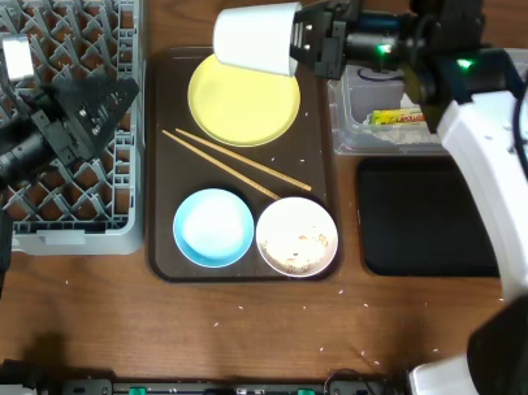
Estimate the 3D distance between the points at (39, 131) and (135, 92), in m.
0.097
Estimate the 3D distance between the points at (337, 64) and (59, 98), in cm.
28.1
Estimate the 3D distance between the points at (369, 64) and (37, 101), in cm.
34.4
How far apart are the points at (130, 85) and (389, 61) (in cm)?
26.7
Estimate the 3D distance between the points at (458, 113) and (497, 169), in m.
0.060
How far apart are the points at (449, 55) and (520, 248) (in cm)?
18.9
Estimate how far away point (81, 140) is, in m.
0.537
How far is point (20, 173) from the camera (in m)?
0.571
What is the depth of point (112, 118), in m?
0.555
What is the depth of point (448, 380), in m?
0.591
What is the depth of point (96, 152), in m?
0.545
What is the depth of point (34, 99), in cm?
58.2
